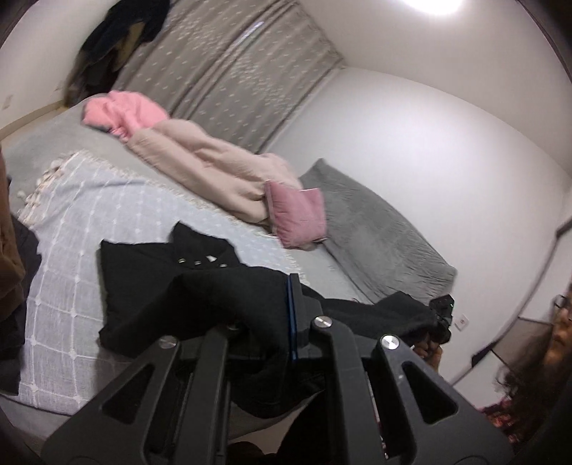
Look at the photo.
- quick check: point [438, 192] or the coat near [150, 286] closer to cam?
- the coat near [150, 286]
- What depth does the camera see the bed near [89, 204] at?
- 14.9 inches
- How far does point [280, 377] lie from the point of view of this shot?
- 2.9 inches
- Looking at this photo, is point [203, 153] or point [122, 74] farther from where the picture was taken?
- point [122, 74]
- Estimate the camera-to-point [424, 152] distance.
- 58.7 inches
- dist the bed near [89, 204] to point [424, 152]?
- 83.6 inches
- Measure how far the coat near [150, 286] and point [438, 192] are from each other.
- 71.2 inches
